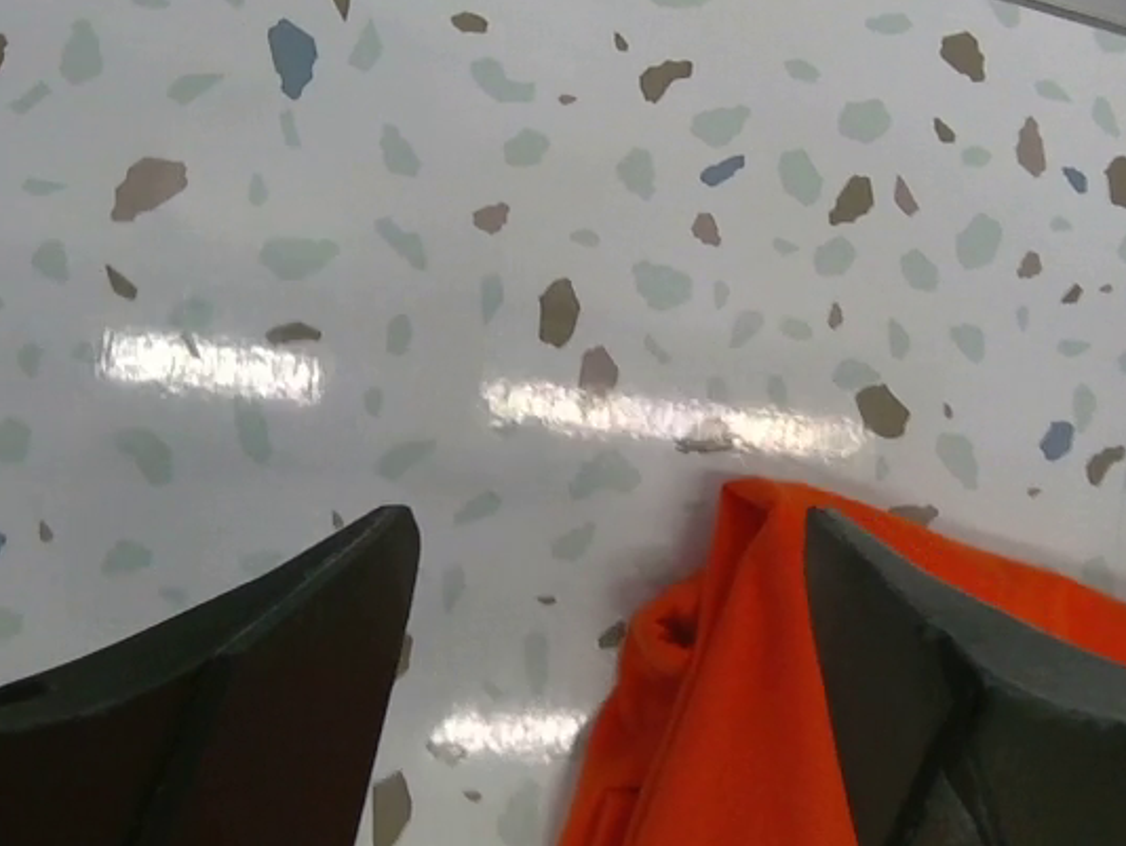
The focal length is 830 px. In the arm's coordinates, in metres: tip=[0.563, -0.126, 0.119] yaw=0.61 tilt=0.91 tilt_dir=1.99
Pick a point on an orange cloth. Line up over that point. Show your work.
Orange cloth: at (711, 787)
Going straight down, the gripper lands at: (541, 484)
Offset right in the image ≈ 0.047 m
Offset up in the image ≈ -0.085 m
Image right, in the arm's axes = (cos(yaw), sin(yaw)) = (cos(0.61), sin(0.61)) = (0.820, 0.573)
Image up, in the arm's axes = (-sin(yaw), cos(yaw)) = (-0.573, 0.820)
Move = offset right * image right + offset up * image up = 0.047 * (0.820, 0.573) + (-0.085) * (-0.573, 0.820) = (0.087, -0.043) m
Target = tip + move = (0.563, -0.126) + (0.087, -0.043) = (0.650, -0.169) m
Length of the move = sqrt(0.087^2 + (-0.043)^2) = 0.097 m
Already lined up (within 0.02 m)? 0.097 >= 0.02, so no
